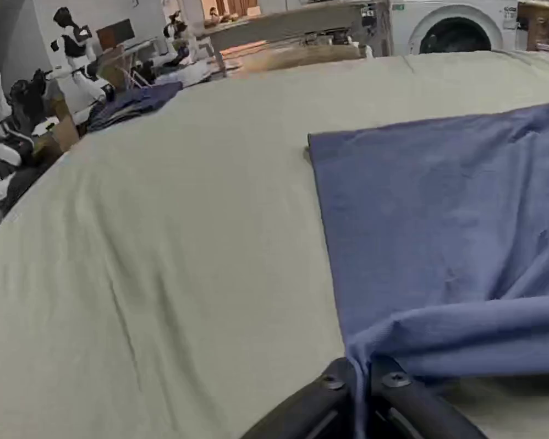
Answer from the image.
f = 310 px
which farther the point at (258, 93) vs the point at (508, 113): The point at (258, 93).
farther target (the point at (447, 43), the point at (283, 173)): The point at (447, 43).
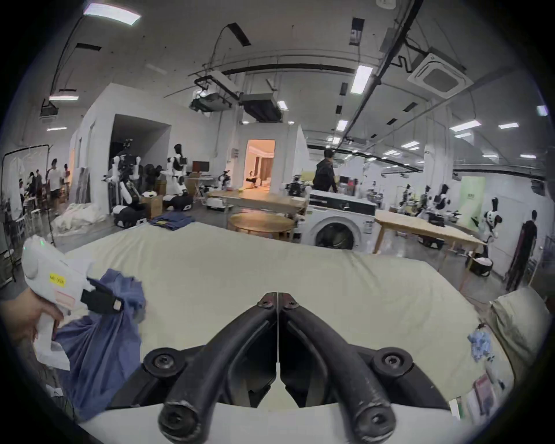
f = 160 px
which farther the point at (249, 109) vs the point at (172, 146): The point at (249, 109).
farther target (the point at (179, 207), the point at (277, 150)): The point at (277, 150).
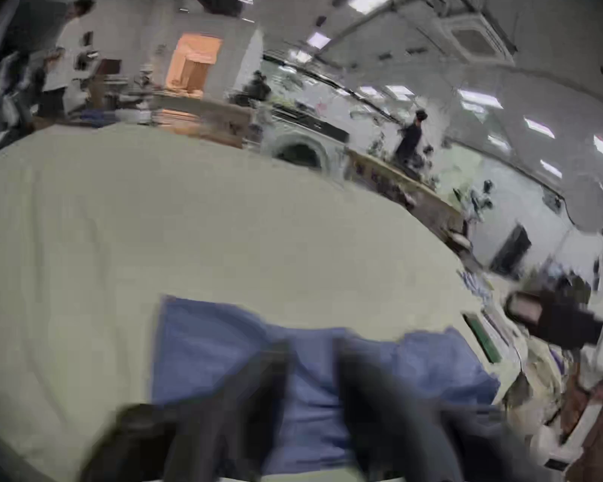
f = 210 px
which farther the point at (429, 245) vs the point at (160, 216): The point at (429, 245).
farther target (the point at (422, 190), the point at (378, 199)): The point at (422, 190).
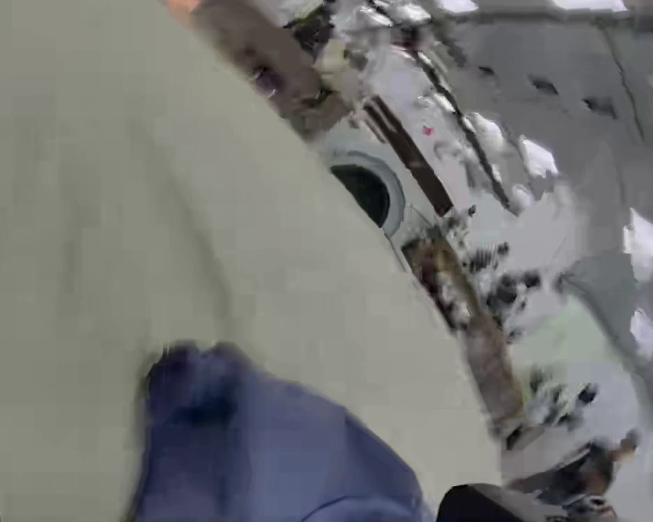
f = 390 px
which farther the point at (112, 145) vs the point at (469, 9): The point at (469, 9).
farther target (the point at (462, 8), the point at (557, 367)): The point at (462, 8).
